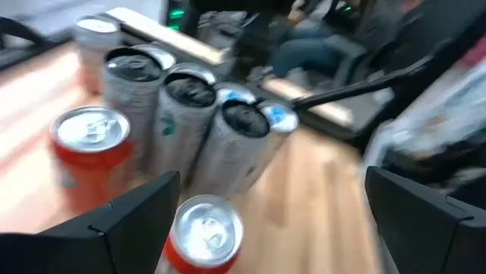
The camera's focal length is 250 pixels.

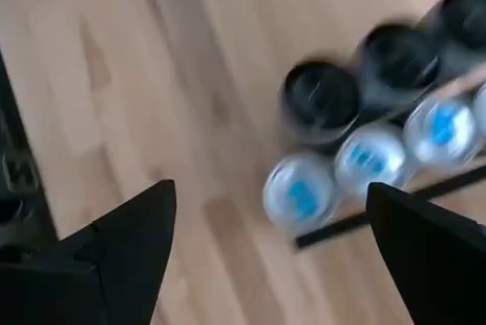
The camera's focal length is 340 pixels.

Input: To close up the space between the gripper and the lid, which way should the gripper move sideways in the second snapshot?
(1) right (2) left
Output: (1) right
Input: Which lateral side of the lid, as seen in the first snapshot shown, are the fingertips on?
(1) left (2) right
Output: (2) right
